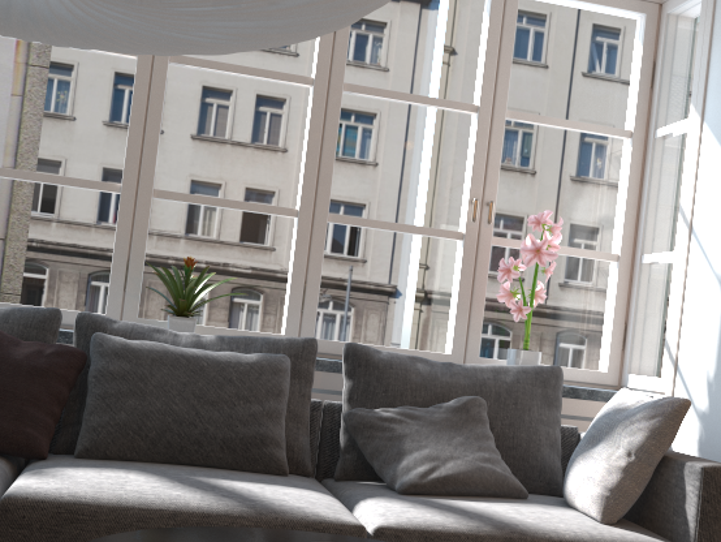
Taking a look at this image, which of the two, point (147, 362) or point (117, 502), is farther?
point (147, 362)

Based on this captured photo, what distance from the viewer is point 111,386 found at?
3638 millimetres

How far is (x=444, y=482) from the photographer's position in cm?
354

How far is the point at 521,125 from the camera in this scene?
54941mm

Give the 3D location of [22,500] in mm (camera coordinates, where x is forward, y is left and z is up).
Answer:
(2915, 847, -578)

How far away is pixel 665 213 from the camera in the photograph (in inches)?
1162

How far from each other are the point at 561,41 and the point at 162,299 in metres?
23.6

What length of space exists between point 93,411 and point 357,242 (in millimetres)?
54611

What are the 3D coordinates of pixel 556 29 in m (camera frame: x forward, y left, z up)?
(54.88, -9.34, 11.48)

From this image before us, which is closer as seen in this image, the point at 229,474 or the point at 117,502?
the point at 117,502

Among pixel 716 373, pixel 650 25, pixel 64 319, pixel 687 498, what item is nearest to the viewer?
pixel 687 498

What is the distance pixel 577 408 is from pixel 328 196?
129 cm

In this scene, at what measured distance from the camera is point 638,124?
192 inches

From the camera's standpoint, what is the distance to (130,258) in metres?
4.47

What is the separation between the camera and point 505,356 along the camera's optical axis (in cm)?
5395

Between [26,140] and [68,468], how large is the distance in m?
58.2

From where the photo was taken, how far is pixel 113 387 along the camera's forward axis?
3.64 metres

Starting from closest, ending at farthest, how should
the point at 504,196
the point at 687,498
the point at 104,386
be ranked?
the point at 687,498
the point at 104,386
the point at 504,196

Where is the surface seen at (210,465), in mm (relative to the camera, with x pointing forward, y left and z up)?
(3629, 472, -613)

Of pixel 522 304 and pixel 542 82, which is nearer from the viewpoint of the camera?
pixel 522 304

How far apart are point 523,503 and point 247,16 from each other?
1.99 metres

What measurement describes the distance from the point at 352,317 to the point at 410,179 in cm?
754

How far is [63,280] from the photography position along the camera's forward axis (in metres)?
59.3
